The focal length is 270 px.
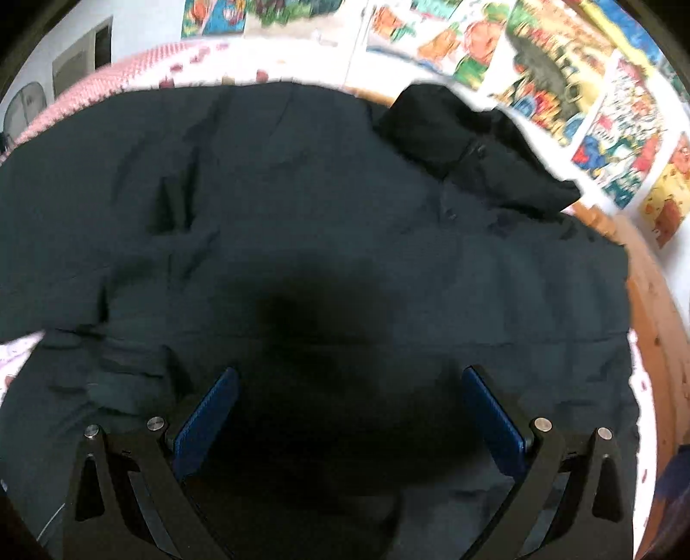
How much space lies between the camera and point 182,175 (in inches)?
6.32

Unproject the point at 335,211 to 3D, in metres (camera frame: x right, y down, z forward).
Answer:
(-0.008, -0.063, 0.201)

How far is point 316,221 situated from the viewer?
0.629 ft

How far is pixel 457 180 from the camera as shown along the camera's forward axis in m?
0.26

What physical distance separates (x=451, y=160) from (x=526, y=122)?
1.365ft

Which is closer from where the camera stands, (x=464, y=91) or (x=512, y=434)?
(x=512, y=434)

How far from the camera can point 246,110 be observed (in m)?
0.19

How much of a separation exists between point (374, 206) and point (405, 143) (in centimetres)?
9.1

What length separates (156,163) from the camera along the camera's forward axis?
14.5 cm

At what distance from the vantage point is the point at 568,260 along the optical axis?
206 mm

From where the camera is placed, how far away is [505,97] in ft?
1.26

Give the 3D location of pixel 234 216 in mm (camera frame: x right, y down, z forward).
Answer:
(-81, -54, 176)

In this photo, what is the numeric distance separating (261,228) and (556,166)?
0.69 meters

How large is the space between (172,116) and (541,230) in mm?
382

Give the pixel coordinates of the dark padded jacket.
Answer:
(345, 241)

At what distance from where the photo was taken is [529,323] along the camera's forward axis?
17.6cm

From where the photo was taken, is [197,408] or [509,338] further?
[509,338]

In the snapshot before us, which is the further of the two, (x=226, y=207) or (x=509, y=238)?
(x=509, y=238)
